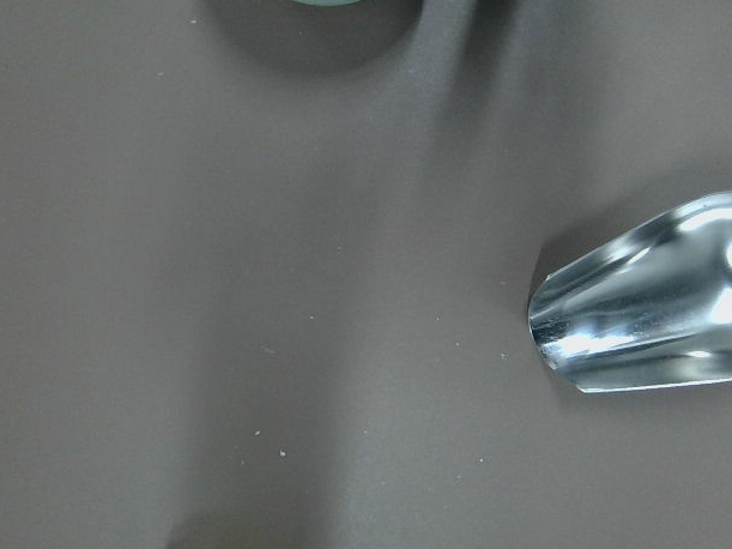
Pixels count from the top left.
What's the range from the camera to the spot at pixel [545, 219]? In cm, please. Answer: 32.1cm.
What's the range from the camera to the metal scoop at [648, 297]? In cm, please. Answer: 29.7cm.
What's the range from the camera to the spot at pixel [252, 161]? In cm, please. Answer: 32.4cm.
What's the range from the camera to the spot at pixel [231, 506]? In cm, please. Answer: 33.0cm.
What's the range from the camera to the spot at pixel [687, 390]? In cm, please. Answer: 32.1cm.
What's the range from the camera to the spot at pixel [344, 217]? In cm, please. Answer: 32.4cm.
Estimate the distance from the camera to the spot at pixel [579, 442]. In cm, please. Answer: 32.3cm.
